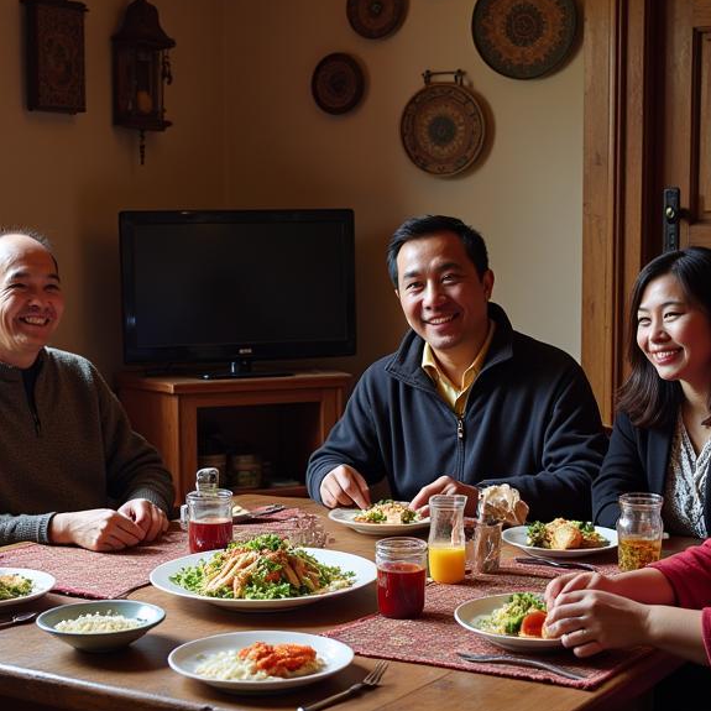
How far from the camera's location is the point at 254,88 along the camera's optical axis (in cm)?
528

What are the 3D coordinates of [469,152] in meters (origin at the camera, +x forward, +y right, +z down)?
(4.78, 0.39, -0.69)

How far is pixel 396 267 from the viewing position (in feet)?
9.79

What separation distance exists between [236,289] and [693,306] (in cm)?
240

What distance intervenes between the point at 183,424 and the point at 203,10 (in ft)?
5.57

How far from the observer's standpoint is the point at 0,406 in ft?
8.92

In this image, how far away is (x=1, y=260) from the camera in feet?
9.06

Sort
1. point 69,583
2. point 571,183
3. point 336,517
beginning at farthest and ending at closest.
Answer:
point 571,183, point 336,517, point 69,583

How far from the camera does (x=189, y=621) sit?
77.2 inches

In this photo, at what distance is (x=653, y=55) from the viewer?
172 inches

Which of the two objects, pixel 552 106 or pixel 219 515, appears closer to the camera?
pixel 219 515

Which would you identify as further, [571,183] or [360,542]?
[571,183]

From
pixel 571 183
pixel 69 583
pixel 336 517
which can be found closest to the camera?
pixel 69 583

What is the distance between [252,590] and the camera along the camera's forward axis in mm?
1999

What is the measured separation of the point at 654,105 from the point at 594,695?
308 centimetres

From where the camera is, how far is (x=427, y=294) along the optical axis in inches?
114

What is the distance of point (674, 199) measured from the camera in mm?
4331

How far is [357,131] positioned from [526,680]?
3.58 metres

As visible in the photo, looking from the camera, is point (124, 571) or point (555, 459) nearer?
point (124, 571)

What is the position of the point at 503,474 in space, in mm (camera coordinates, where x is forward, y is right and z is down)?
(2898, 310, 249)

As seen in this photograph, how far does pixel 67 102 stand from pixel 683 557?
3.07m

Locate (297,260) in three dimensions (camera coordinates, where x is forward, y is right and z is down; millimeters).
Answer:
(4791, -202, -329)

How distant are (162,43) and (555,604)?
351 cm
